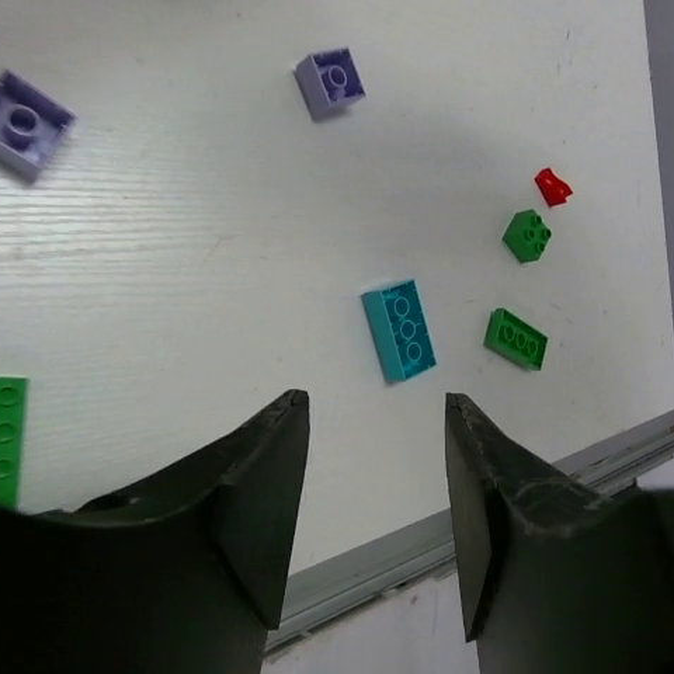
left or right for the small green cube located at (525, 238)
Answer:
Right
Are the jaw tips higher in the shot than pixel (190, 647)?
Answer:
Yes
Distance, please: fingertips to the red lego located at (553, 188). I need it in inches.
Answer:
Approximately 16 in
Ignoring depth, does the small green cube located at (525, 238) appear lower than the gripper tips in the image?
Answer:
No
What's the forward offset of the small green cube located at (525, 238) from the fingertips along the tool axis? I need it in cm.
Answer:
Approximately 28 cm
